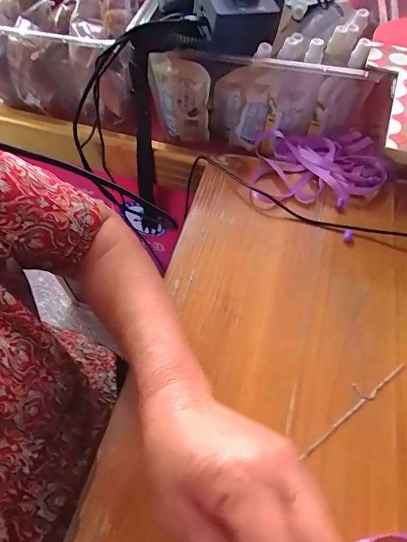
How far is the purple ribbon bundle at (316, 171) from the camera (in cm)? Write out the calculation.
Edges: (251, 176), (387, 179)
Actual size ≈ 16.4 cm
Apparent size = √((387 − 251)² + (179 − 176)²) = 136 px
Focal length ≈ 370 px
Depth = focal length × actual size / apparent size = 370 × 16.4 / 136 = 44.6 cm
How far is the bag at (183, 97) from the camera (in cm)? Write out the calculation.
Edges: (174, 52), (174, 141)
Actual size ≈ 12.0 cm
Apparent size = 141 − 52 = 89 px
Depth = focal length × actual size / apparent size = 370 × 12.0 / 89 = 49.9 cm
